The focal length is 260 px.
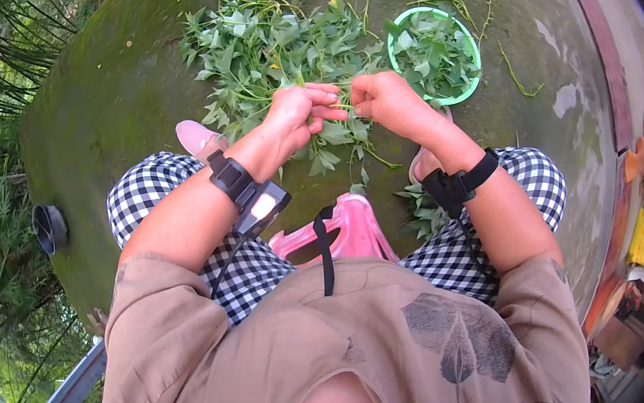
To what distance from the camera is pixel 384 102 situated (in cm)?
28.2

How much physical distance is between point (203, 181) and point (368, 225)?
18.27 inches

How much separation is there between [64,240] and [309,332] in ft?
5.486

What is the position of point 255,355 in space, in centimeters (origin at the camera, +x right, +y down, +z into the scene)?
(-5.4, 13.0, 18.4)

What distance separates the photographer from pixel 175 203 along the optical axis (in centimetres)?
24.8

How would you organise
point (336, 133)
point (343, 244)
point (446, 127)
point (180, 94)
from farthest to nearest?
point (180, 94), point (343, 244), point (336, 133), point (446, 127)

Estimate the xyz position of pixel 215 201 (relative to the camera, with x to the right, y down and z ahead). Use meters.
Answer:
(-0.116, 0.000, 0.265)

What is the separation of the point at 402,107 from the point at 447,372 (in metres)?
0.272

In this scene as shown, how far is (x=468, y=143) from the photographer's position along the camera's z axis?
0.853 ft

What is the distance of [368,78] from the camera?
0.971 feet

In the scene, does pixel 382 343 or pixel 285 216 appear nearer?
pixel 382 343

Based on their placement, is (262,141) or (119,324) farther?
(262,141)

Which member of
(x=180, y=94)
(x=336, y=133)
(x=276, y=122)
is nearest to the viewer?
(x=276, y=122)

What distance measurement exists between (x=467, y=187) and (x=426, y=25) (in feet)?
1.901

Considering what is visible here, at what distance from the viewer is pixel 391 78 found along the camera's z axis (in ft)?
0.915

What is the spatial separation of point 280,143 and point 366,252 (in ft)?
1.061

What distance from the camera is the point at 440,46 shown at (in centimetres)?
54.7

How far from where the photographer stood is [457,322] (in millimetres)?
201

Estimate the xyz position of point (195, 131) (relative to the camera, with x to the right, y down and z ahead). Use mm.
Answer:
(-368, -210, 675)

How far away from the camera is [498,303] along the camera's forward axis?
0.224m

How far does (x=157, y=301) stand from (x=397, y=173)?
0.712 m

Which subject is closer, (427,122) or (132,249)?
(132,249)

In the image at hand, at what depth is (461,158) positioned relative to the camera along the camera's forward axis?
25.9 cm
